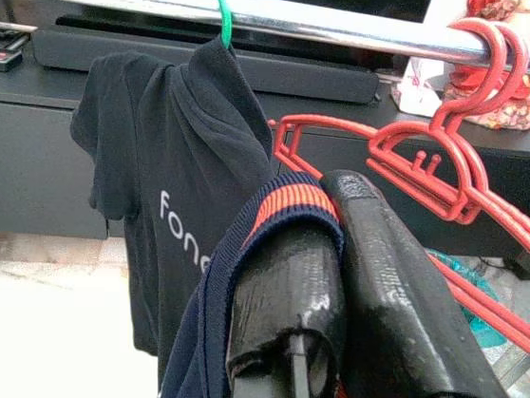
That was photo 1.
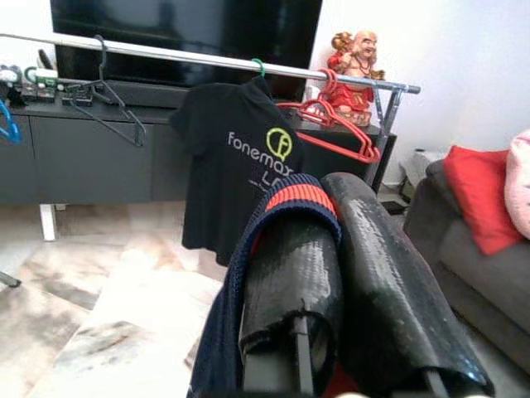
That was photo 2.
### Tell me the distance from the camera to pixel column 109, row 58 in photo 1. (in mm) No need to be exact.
369

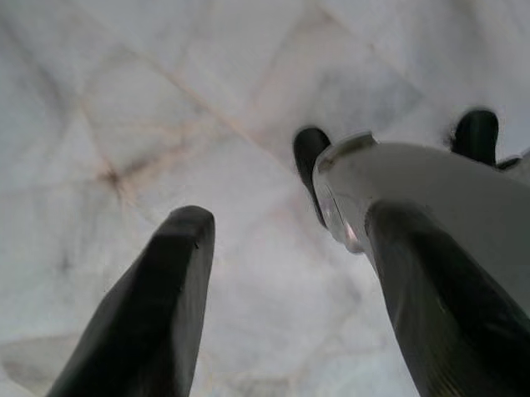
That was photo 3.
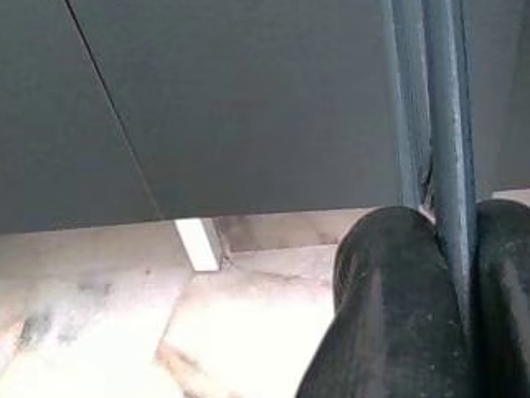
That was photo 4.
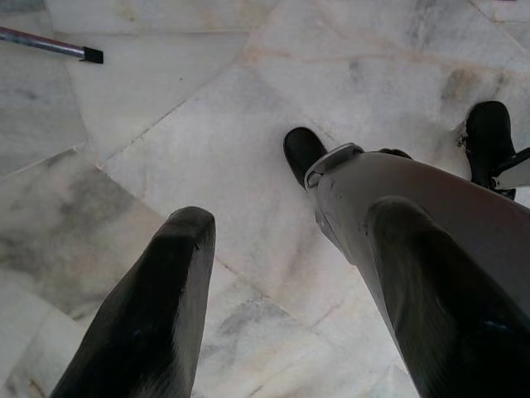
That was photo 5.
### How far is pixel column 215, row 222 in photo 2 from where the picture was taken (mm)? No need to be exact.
1030

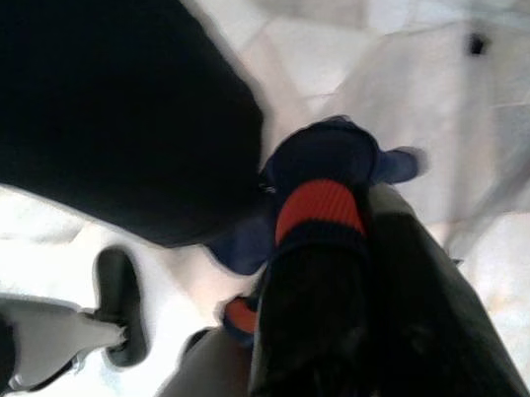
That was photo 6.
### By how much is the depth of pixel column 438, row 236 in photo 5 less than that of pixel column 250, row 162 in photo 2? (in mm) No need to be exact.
794

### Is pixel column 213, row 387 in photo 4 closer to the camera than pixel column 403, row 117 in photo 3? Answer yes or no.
no

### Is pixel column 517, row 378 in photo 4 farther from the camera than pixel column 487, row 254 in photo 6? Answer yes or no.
no

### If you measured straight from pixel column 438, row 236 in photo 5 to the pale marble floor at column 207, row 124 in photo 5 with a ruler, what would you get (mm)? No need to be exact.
583

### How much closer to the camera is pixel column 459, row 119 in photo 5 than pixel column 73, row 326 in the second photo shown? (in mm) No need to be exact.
407

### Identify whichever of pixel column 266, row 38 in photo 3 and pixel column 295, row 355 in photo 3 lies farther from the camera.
pixel column 295, row 355 in photo 3

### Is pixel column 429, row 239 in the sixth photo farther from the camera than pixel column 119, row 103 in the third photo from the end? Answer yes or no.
no

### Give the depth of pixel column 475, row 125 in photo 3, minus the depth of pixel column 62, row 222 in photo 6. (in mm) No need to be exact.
-98

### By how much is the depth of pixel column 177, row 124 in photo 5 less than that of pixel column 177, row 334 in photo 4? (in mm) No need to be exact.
341

